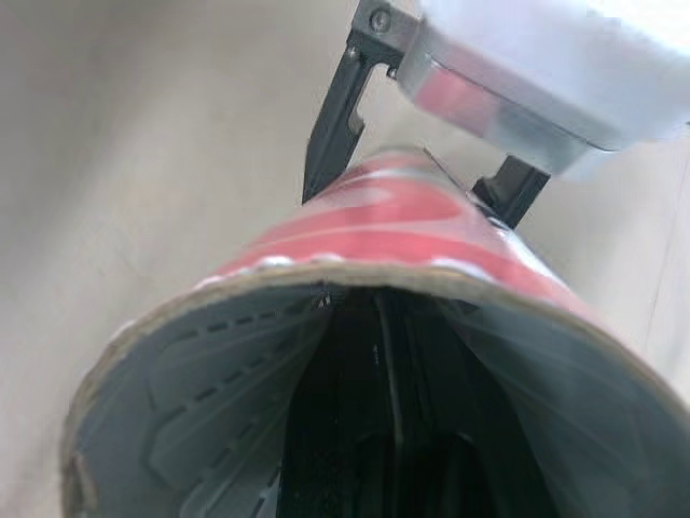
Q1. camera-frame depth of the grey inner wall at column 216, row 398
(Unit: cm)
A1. 6.2 centimeters

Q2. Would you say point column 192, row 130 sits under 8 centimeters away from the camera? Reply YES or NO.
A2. NO

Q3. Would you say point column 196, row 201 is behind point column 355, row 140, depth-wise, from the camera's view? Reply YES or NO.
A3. YES

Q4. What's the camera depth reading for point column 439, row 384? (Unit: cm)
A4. 6.0 centimeters

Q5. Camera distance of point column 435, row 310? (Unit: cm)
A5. 7.2 centimeters

